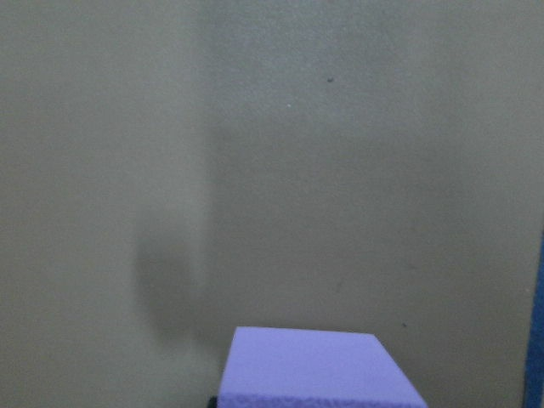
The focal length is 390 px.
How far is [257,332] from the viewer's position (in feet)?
0.562

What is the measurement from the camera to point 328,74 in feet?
0.588

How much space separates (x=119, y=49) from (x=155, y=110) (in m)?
0.032

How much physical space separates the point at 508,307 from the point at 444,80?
108 mm

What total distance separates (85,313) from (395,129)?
0.538ft

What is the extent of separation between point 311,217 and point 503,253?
8.9 cm

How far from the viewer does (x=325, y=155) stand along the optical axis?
0.179m

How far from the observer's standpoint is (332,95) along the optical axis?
179 mm

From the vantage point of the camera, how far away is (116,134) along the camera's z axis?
0.179 meters

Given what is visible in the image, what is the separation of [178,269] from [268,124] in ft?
0.255

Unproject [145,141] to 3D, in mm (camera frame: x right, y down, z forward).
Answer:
(-58, -28, 179)

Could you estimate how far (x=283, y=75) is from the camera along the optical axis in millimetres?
179

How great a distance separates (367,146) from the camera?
0.588 feet

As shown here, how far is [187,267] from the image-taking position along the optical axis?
179 millimetres

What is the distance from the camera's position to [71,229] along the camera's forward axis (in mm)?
178

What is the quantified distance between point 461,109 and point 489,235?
5.9cm

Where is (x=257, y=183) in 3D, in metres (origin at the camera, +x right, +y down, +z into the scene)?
(-0.007, -0.009, 0.179)

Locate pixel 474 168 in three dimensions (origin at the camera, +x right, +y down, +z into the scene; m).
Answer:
(0.092, -0.016, 0.180)
